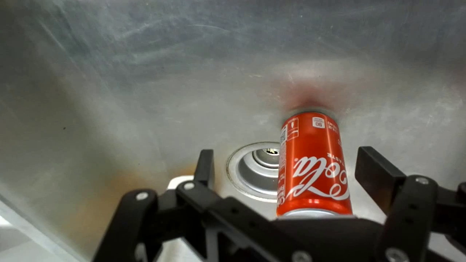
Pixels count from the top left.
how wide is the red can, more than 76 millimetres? No.
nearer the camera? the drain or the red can The red can.
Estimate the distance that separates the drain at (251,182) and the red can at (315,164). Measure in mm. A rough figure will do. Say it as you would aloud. One hundred seventy-two millimetres.
